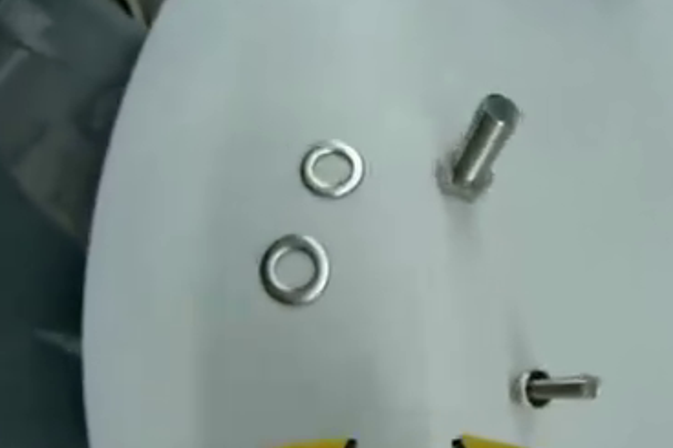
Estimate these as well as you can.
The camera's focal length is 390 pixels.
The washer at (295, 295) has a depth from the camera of 18.5 cm.
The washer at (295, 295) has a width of 3.4 cm.
